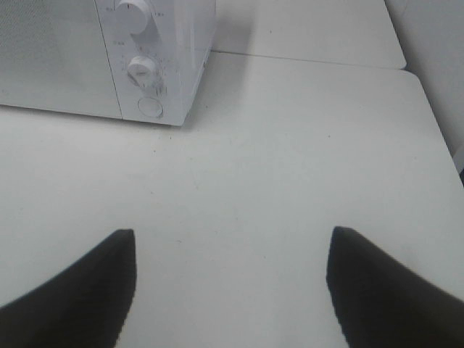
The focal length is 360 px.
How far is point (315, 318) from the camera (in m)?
0.37
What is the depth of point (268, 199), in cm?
47.5
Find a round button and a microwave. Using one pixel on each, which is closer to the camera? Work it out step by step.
Round button: pixel (150, 106), depth ~ 52.0 cm
Microwave: pixel (125, 59), depth ~ 46.9 cm
Depths: 46.9 < 52.0
Answer: microwave
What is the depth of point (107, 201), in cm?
46.4
